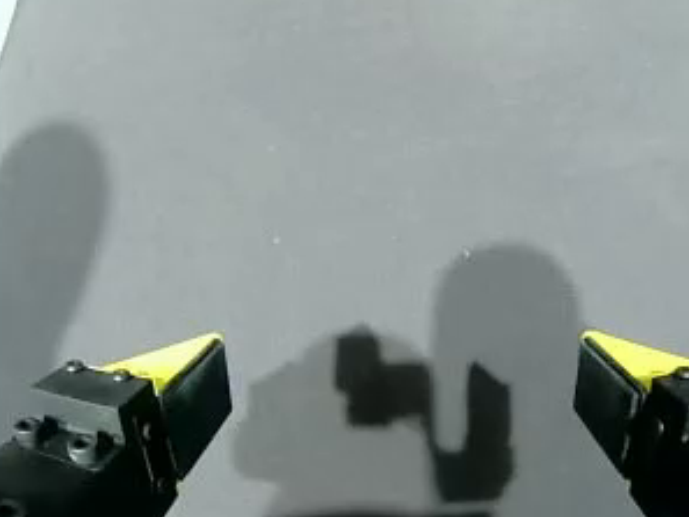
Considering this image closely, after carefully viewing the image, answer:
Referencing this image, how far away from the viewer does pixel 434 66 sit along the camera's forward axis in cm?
26.5

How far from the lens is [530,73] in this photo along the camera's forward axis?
10.08 inches

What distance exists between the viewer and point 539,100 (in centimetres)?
25.2

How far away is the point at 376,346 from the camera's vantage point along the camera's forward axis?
243 mm

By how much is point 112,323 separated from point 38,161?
135 mm

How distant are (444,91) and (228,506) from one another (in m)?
0.261

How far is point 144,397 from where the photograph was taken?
0.078 metres

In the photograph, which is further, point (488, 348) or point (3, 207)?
point (3, 207)

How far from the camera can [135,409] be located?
0.244 ft

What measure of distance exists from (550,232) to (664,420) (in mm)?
182

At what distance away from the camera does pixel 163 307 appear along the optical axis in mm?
264

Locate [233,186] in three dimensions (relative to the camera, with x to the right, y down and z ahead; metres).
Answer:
(-0.063, -0.039, 0.270)

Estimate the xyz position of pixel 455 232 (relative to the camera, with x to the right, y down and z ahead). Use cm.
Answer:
(5.7, -1.3, 24.7)

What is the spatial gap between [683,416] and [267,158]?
242mm

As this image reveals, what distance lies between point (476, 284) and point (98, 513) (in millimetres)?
210

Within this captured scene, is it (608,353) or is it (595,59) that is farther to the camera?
(595,59)

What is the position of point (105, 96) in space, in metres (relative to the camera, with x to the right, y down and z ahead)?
(-0.168, -0.103, 0.298)

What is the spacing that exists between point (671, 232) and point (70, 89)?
404mm

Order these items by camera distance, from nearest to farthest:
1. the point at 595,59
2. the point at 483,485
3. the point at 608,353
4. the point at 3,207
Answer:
the point at 608,353 < the point at 483,485 < the point at 595,59 < the point at 3,207

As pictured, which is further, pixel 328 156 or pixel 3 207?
pixel 3 207

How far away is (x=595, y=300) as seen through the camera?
0.229m

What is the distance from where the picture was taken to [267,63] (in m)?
0.282

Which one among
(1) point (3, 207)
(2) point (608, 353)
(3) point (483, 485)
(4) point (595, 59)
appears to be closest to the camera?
(2) point (608, 353)
